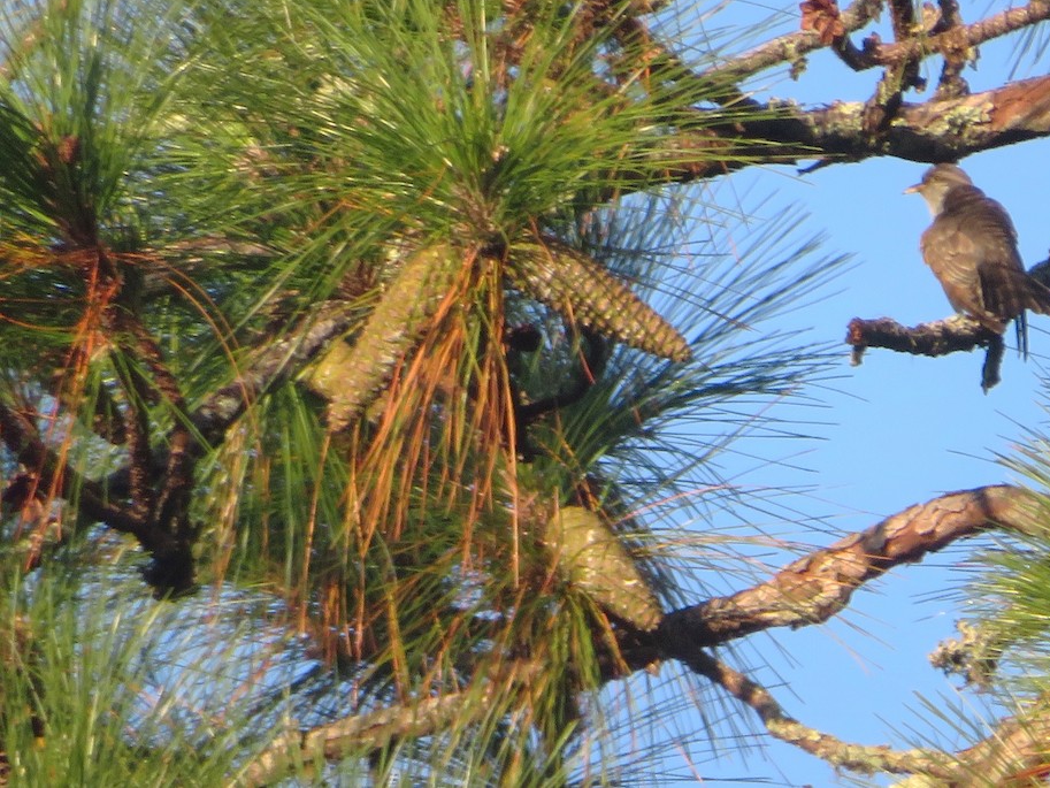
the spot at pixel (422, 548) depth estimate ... 2055 millimetres.
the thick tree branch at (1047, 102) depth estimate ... 2209 millimetres.
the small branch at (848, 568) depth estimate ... 2025 millimetres.
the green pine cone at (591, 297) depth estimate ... 1807 millimetres.
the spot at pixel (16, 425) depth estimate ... 1751 millimetres.
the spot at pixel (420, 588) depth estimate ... 2038 millimetres.
